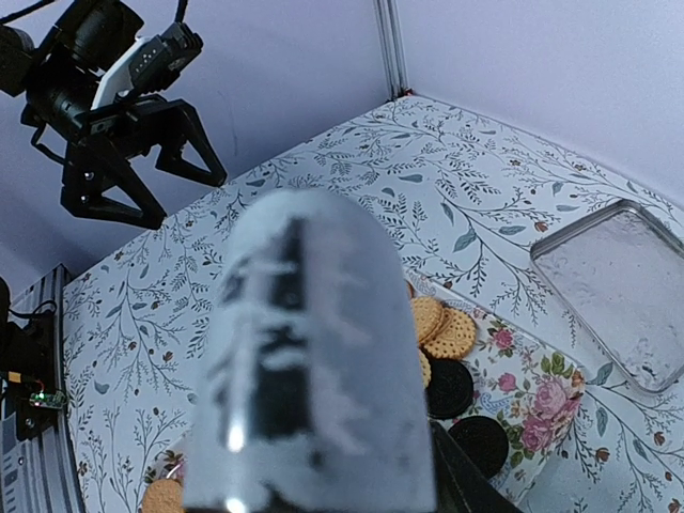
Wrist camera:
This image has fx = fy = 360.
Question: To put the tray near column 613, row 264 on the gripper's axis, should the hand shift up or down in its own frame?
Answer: down

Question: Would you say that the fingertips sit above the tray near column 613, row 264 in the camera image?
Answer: no

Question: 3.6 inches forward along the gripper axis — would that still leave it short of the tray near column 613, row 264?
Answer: yes

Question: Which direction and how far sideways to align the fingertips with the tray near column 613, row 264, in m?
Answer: 0.267 right

